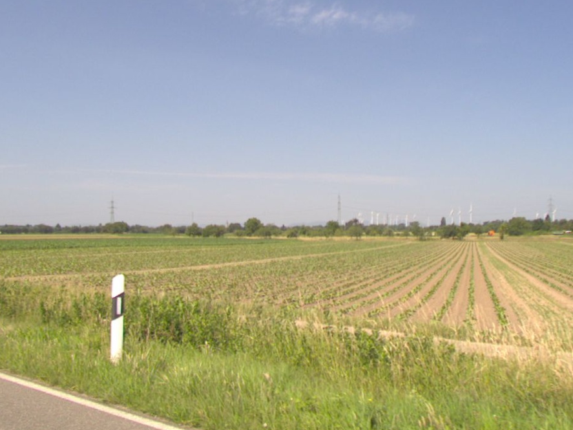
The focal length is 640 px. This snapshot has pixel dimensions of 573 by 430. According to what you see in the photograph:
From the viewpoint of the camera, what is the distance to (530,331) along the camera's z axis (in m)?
15.2

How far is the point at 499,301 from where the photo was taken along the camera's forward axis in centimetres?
2543

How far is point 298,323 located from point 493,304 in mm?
11160

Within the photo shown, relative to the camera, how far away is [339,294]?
86.3 ft

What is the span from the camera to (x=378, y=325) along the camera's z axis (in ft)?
45.6

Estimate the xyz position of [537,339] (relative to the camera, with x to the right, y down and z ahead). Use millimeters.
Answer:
(5311, 2548, 13742)

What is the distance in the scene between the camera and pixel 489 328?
15.5 m

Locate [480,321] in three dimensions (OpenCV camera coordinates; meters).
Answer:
(5.36, 2.83, 17.84)

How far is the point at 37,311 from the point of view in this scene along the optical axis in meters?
10.4

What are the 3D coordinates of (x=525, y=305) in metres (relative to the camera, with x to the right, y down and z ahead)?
(8.59, 3.16, 23.29)

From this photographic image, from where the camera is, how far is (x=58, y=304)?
11193 mm

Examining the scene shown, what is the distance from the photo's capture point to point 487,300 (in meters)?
25.8

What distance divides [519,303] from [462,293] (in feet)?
14.9

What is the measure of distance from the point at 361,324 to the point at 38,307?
6794mm

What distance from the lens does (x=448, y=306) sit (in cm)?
2172
